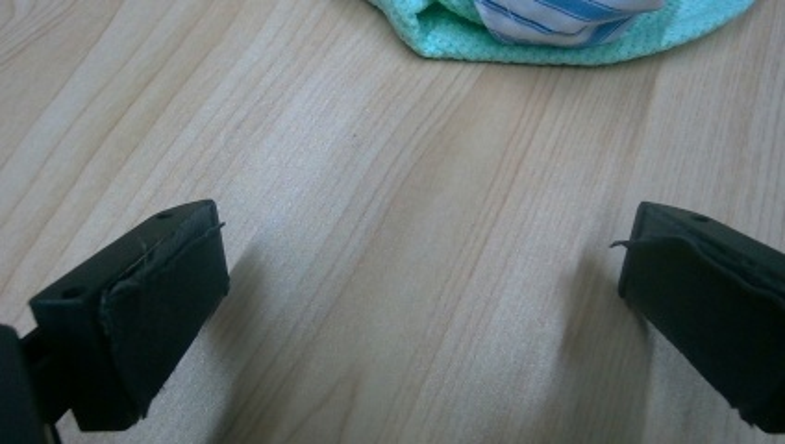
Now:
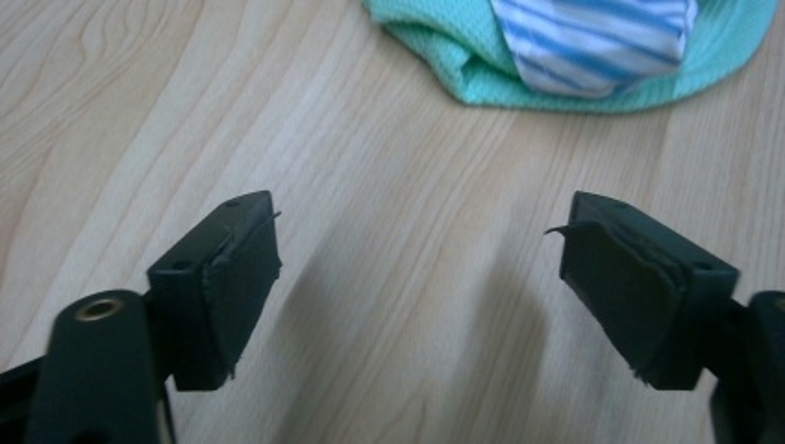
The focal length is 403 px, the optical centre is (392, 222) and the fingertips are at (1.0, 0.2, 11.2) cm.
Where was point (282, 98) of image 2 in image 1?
[222, 53]
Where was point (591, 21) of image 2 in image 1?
out of view
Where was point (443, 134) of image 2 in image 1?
[397, 89]
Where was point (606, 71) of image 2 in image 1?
[578, 8]
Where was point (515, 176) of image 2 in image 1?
[477, 134]
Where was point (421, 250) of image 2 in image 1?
[362, 215]
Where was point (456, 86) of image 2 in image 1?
[411, 35]
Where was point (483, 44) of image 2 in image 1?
out of view
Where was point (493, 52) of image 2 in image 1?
out of view
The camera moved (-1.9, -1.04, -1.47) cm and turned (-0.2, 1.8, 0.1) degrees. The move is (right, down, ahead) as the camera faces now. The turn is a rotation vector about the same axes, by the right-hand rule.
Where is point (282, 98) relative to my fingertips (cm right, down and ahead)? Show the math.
Same point in image 1: (222, 53)
Lens distortion: small
Without the rotation = (222, 53) rotated by (0.2, -1.8, -0.1) degrees = (206, 49)
Parallax in x = 206 - 282 = -76 px
Pixels from centre = 206 - 392 = -186 px
Depth = (focal length * move right - pixels from centre * move ahead) / parallax = (403 * (-1.9) - (-186) * (-1.47)) / (-76) = (-765.7 - 273.42) / (-76) = -1039.12 / (-76) = 13.7 cm
Right of the camera = (x - centre x) * depth / focal length = (282 - 392) * 13.7 / 403 = -3.7 cm
Down from the camera = (y - centre y) * depth / focal length = (98 - 222) * 13.7 / 403 = -4.2 cm
From the fingertips = (right, down, depth) - fingertips = (-3.7, -4.2, 13.7) - (1.0, 0.2, 11.2) = (-4.7, -4.4, 2.5) cm
Would the fingertips close on that exact spot? no
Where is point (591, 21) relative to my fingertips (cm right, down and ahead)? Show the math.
Same point in image 1: out of view, so can't triangulate
Depth ~ 11.7 cm
Right of the camera = (x - centre x) * depth / focal length = (591 - 392) * 11.7 / 403 = 5.8 cm
Down from the camera = (y - centre y) * depth / focal length = (21 - 222) * 11.7 / 403 = -5.8 cm
From the fingertips = (right, down, depth) - fingertips = (5.8, -5.8, 11.7) - (1.0, 0.2, 11.2) = (4.8, -6.0, 0.5) cm
Would the fingertips close on that exact spot? no
